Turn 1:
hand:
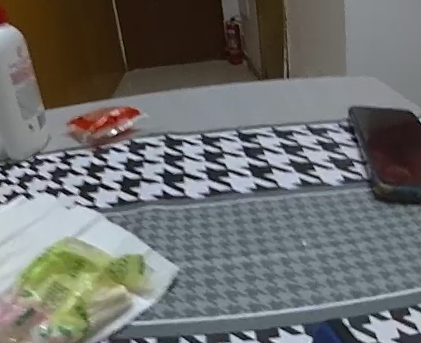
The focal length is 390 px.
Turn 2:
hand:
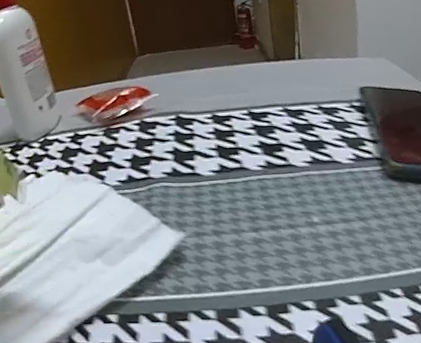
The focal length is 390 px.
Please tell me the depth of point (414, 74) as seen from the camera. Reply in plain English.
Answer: In camera coordinates, point (414, 74) has a depth of 125.7 centimetres.
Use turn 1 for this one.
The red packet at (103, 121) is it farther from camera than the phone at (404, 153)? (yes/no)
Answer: Yes
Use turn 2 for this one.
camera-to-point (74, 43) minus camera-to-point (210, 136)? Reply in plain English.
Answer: Along the optical axis, point (74, 43) is offset behind point (210, 136) by 170.5 centimetres.
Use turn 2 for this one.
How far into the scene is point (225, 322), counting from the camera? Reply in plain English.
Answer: Point (225, 322) has a depth from the camera of 17.2 centimetres.
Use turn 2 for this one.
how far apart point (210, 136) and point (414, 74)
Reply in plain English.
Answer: The estimated distance from point (414, 74) to point (210, 136) is 124.0 centimetres.
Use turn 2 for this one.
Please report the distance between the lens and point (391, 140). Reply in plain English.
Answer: The estimated depth of point (391, 140) from the camera is 28.2 centimetres.
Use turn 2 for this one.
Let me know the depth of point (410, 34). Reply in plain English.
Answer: Looking through the camera, point (410, 34) is about 118.4 centimetres away.
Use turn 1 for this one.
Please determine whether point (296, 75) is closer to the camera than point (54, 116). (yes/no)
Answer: No
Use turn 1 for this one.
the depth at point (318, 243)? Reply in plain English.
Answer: The image puts point (318, 243) at a depth of 23.0 centimetres.
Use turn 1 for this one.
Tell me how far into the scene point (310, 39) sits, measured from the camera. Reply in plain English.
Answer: The camera depth at point (310, 39) is 160.6 centimetres.
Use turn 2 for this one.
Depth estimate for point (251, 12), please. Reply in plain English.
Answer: The z-distance from the camera to point (251, 12) is 346.6 centimetres.
